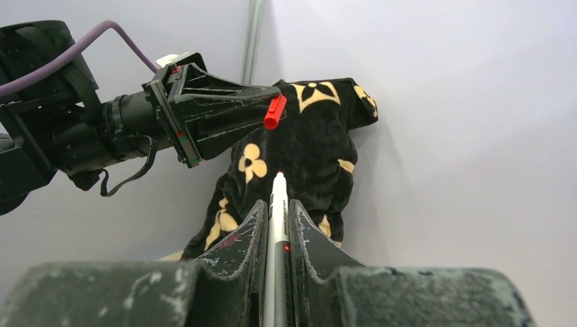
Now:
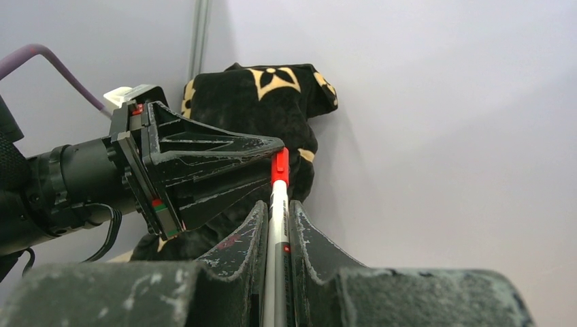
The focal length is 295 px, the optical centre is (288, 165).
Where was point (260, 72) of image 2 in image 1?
[303, 87]
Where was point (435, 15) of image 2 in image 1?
[479, 24]
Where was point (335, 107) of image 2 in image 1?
[375, 119]
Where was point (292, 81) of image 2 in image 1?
[332, 94]
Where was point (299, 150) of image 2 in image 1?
[339, 160]
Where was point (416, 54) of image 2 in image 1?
[460, 64]
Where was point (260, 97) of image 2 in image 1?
[301, 109]
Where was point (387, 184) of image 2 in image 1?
[430, 197]
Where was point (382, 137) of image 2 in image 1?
[424, 148]
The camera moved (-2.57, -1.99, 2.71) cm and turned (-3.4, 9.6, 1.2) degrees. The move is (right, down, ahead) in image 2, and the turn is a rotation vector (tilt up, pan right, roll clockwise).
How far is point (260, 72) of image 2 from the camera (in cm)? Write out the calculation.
In image 1: (303, 87)
Lens distortion: small
Without the rotation = (303, 87) rotated by (3.4, -9.6, -1.2) degrees = (251, 68)
Parallax in x = 251 - 260 = -9 px, too small to triangulate
Depth ≈ 68.1 cm
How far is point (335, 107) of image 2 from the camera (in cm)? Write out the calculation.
In image 1: (375, 119)
Lens distortion: small
Without the rotation = (375, 119) rotated by (3.4, -9.6, -1.2) degrees = (323, 101)
Parallax in x = 323 - 335 = -12 px
Pixels from centre = 323 - 288 = 35 px
Depth = (focal length × move right - pixels from centre × move ahead) / parallax = (295 × (-2.57) - 35 × 2.71) / (-12) = (-758.15 - 94.85) / (-12) = -853 / (-12) = 71.1 cm
